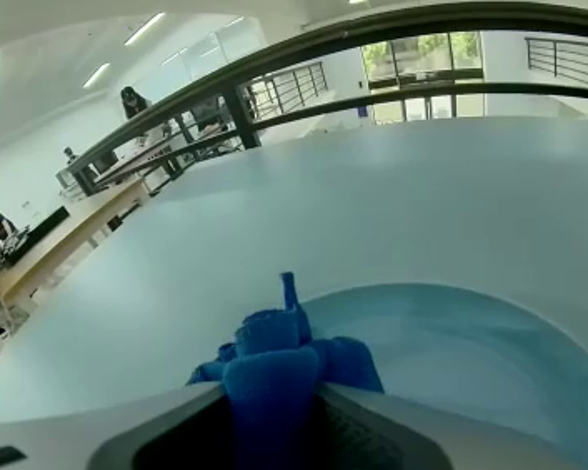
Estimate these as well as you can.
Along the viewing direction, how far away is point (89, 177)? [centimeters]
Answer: About 140.9 centimeters from the camera.
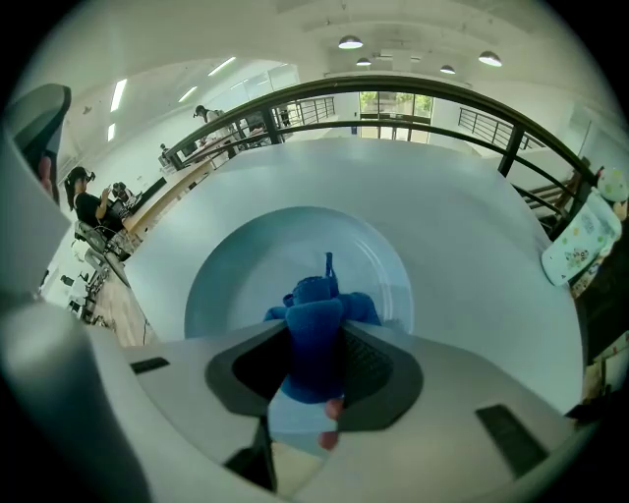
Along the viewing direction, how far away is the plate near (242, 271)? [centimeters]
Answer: About 19.5 centimeters from the camera.
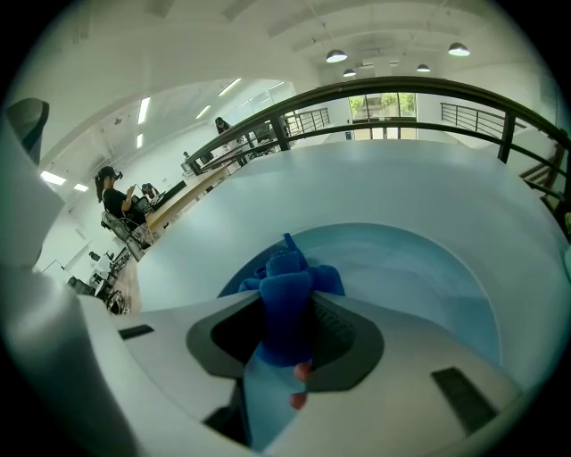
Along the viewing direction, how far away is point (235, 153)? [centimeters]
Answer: About 227.1 centimeters from the camera.
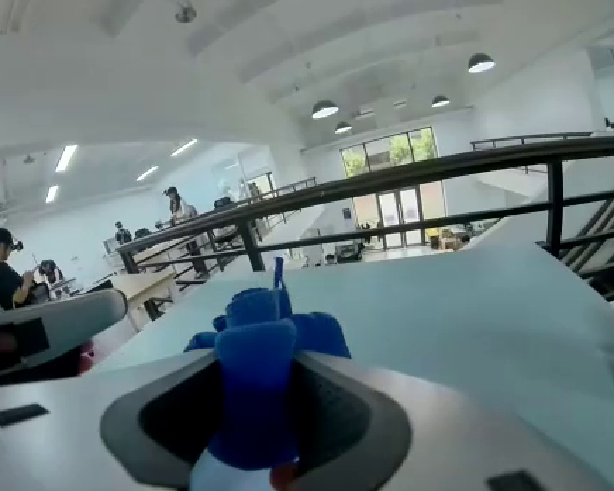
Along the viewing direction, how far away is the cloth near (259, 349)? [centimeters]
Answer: About 8.7 centimeters from the camera.
